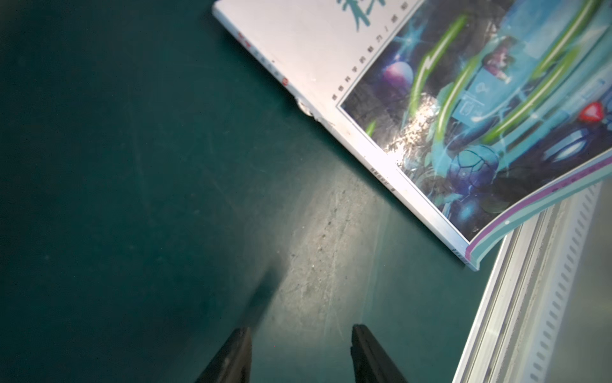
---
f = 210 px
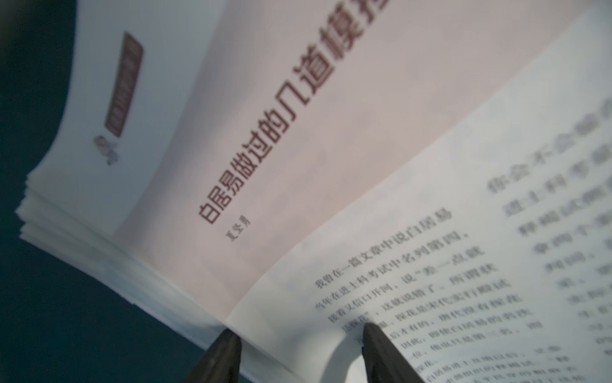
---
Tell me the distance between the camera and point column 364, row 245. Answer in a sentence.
The range from the camera to point column 364, row 245 is 72 millimeters.

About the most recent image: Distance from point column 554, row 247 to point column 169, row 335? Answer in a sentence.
The distance from point column 169, row 335 to point column 554, row 247 is 142 millimeters.

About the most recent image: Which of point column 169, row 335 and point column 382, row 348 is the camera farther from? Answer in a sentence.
For point column 169, row 335 versus point column 382, row 348, the deeper object is point column 169, row 335.

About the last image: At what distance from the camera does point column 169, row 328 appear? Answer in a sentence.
The z-distance from the camera to point column 169, row 328 is 94 millimeters.

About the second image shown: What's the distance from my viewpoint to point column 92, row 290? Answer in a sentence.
The distance from the camera to point column 92, row 290 comes out to 86 millimeters.

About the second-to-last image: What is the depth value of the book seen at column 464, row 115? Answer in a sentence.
The camera is separated from the book seen at column 464, row 115 by 147 millimeters.

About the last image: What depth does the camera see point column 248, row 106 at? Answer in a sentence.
Judging by eye, point column 248, row 106 is 56 millimeters from the camera.

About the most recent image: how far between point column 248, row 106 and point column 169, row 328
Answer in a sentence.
A straight line from point column 248, row 106 to point column 169, row 328 would be 96 millimeters long.

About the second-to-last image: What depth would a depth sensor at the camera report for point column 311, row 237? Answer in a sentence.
Relative to the camera, point column 311, row 237 sits at a depth of 137 millimeters.

